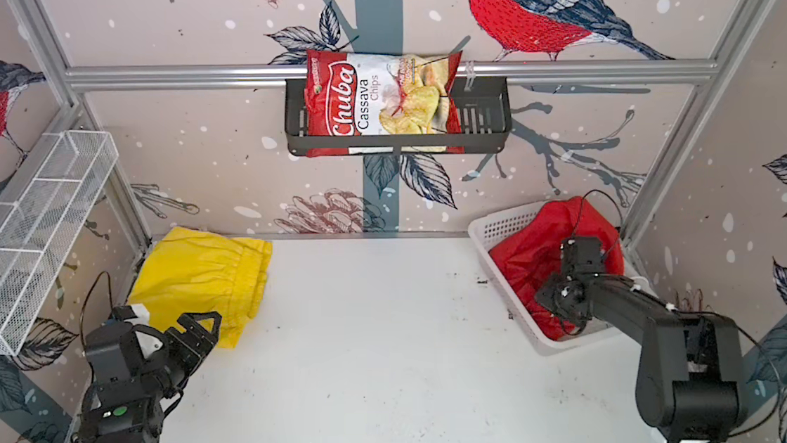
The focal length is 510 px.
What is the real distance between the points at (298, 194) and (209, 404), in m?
0.53
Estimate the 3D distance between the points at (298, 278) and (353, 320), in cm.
17.5
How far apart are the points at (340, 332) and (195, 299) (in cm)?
31.6
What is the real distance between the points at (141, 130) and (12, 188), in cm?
32.7
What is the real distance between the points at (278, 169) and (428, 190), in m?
0.36
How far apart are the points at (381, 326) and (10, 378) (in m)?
0.67
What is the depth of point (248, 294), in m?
1.09
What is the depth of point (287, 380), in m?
0.99
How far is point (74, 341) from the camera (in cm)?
100.8
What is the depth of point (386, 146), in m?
0.93
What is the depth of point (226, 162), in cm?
114.5
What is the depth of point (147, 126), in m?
1.07
